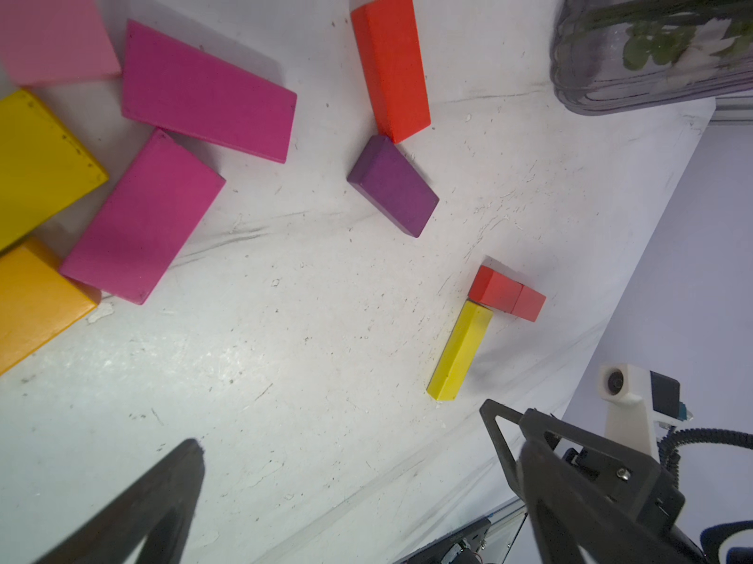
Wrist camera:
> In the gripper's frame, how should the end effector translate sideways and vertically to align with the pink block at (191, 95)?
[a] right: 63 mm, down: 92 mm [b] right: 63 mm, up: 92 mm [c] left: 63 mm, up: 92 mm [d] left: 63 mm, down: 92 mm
c
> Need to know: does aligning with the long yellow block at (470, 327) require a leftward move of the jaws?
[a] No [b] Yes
a
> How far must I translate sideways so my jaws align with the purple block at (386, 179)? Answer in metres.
right: 0.012 m
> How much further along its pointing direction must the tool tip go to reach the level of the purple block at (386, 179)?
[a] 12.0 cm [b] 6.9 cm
a
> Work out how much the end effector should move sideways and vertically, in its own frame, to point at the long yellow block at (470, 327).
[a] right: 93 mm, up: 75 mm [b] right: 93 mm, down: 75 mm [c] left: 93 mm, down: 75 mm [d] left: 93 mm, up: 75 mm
b
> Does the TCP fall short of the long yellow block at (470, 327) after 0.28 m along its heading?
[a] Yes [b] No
b
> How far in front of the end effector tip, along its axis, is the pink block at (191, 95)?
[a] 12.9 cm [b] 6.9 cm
b
